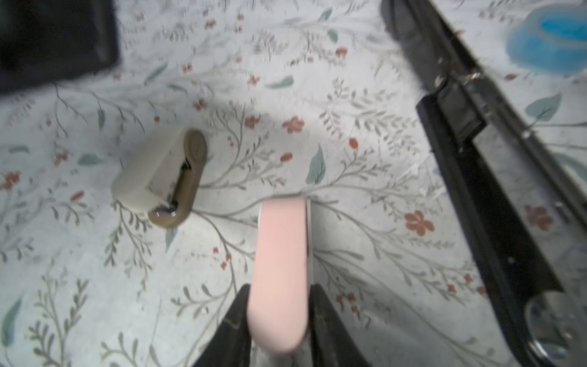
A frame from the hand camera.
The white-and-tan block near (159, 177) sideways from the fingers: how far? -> Left 0.069 metres.
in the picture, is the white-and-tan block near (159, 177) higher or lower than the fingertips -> Higher.
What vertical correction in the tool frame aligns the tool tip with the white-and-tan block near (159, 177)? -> Up 0.035 metres.
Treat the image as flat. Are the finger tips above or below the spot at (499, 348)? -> Above.
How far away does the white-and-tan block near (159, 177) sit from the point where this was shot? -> About 0.118 metres.
